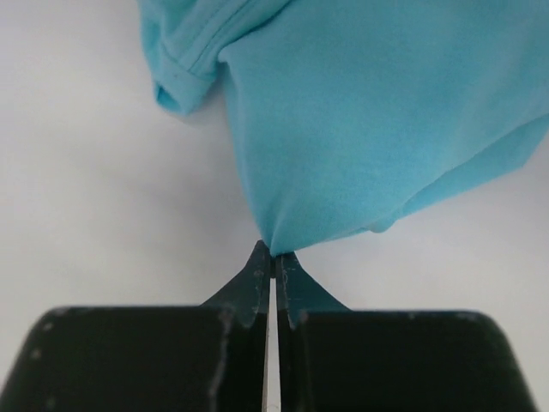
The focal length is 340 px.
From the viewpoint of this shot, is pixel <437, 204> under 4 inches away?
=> No.
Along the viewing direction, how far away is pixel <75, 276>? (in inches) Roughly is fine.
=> 8 inches.
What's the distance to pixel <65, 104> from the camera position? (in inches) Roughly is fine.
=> 7 inches.
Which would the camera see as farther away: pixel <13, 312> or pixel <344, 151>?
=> Pixel <13, 312>.
